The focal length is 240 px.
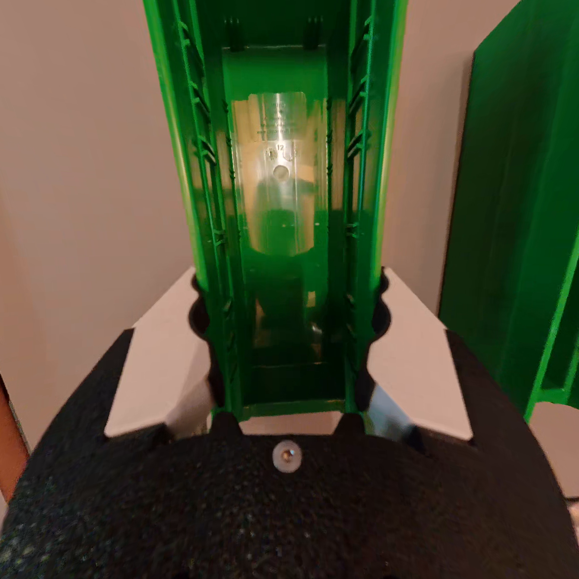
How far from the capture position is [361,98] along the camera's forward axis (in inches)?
4.93

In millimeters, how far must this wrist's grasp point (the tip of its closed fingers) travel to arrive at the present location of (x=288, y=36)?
155

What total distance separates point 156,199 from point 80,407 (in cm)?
18.3

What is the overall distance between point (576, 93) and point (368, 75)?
0.326ft

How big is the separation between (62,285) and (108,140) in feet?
0.427

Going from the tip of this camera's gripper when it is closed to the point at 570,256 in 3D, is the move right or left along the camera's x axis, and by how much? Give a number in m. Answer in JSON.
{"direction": "right", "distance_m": 0.140}

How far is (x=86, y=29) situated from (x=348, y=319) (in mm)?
273

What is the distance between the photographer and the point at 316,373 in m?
0.206

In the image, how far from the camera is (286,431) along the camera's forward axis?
0.873ft

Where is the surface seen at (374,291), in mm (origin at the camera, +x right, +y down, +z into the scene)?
(44, 1, 126)

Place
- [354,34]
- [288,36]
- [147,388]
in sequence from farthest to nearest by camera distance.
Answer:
[288,36] > [354,34] > [147,388]

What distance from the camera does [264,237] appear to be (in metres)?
0.196

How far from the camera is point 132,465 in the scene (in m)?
0.051

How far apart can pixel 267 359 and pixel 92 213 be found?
0.191 meters

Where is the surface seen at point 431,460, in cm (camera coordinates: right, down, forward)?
(3.0, 3.6, 5.2)

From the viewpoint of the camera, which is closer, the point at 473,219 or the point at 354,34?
the point at 354,34

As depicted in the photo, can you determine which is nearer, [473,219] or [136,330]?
[136,330]

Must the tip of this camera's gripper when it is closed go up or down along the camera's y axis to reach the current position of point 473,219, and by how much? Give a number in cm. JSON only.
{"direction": "up", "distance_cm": 4.0}

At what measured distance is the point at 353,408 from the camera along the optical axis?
0.169 metres

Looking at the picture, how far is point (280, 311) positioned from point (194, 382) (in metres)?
0.142

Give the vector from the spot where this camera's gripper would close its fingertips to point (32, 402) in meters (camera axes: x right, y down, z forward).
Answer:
(-0.257, 0.127, 0.090)

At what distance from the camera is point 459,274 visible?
0.206 metres

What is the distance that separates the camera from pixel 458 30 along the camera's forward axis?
0.592ft

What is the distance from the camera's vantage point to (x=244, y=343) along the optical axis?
194 mm

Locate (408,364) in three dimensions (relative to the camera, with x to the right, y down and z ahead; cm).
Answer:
(3.6, 2.3, 7.5)

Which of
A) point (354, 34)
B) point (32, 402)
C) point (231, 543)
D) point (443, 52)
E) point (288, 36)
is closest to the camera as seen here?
point (231, 543)

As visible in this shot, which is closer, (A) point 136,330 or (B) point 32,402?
(A) point 136,330
